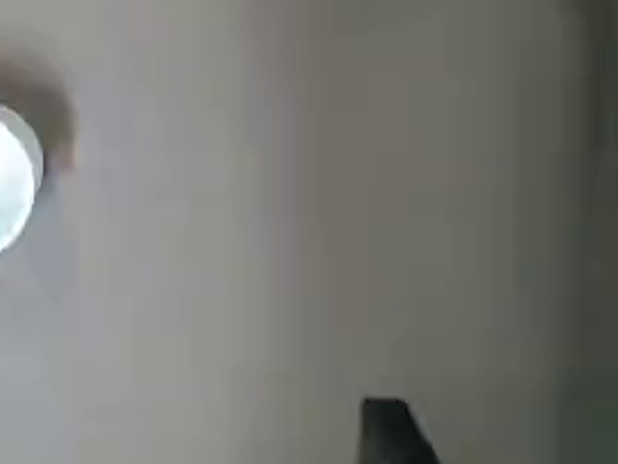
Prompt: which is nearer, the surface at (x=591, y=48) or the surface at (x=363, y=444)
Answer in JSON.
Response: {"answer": "surface at (x=363, y=444)"}

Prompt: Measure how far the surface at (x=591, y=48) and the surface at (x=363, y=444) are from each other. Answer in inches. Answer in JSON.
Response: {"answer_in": 21.6}

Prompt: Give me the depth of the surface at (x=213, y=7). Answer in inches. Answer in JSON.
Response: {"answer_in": 22.9}

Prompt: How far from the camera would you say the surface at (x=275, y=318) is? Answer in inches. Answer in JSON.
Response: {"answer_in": 25.2}

